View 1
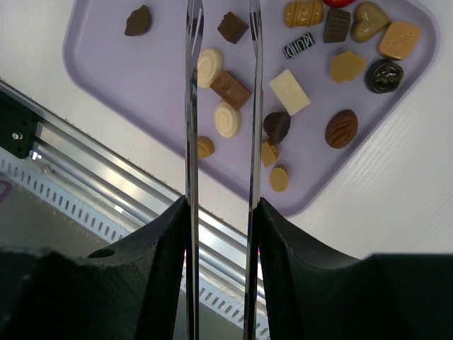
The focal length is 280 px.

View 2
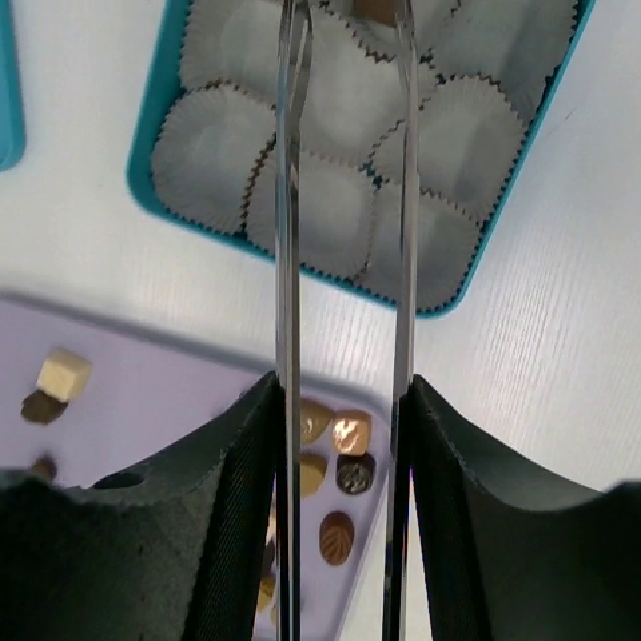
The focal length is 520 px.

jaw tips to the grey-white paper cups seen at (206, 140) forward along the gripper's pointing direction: 19.2 cm
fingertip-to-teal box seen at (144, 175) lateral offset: 10.9 cm left
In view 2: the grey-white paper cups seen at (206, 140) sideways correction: 8.4 cm left
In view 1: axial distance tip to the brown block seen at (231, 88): 14.0 cm
